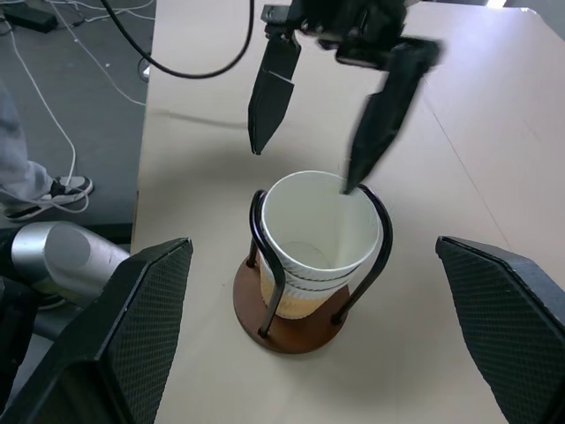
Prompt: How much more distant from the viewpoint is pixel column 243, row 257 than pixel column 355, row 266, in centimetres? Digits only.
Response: 12.2

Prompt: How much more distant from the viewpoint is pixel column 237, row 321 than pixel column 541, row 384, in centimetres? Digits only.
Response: 23.0

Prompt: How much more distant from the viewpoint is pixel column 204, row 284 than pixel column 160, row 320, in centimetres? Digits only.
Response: 23.0

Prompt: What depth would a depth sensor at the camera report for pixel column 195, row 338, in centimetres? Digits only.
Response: 28.0

